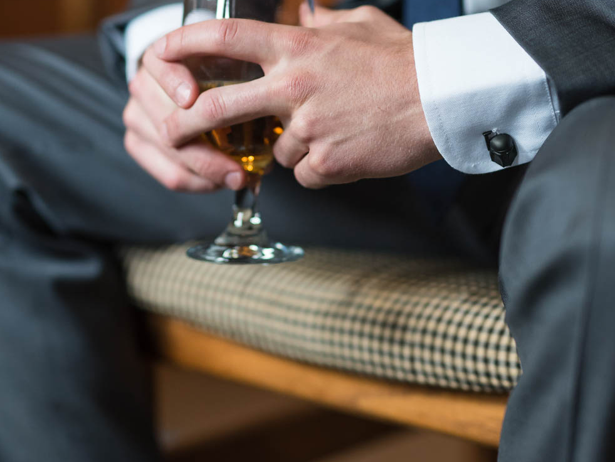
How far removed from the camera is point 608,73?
0.50 meters

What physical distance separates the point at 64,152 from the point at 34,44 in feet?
0.47

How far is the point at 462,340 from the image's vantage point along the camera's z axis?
2.09 feet

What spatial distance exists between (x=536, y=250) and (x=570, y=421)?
0.24 feet

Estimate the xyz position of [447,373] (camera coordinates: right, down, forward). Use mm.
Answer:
(88, 89, 650)

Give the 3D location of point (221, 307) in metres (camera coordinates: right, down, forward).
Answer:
(-0.06, 0.06, 0.78)

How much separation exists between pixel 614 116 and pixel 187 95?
24 centimetres

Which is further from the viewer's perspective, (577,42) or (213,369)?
(213,369)

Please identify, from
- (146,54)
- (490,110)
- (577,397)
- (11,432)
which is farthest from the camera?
(11,432)

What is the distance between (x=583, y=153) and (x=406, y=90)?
0.13 meters

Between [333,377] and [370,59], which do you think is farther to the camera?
[333,377]

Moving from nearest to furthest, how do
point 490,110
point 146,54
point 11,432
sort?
point 490,110
point 146,54
point 11,432

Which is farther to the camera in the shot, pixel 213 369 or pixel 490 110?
pixel 213 369

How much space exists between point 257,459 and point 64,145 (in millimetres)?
367

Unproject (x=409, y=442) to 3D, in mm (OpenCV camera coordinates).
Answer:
(148, 306, 1512)

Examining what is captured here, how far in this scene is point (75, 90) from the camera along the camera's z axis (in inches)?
33.3

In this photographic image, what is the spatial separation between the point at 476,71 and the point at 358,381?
0.89 ft

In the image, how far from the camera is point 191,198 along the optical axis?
2.67ft

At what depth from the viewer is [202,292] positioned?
79cm

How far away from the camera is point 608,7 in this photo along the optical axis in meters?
0.52

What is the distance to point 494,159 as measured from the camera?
1.88 ft

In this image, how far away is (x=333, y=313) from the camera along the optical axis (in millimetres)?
707

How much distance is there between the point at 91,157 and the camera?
82 centimetres
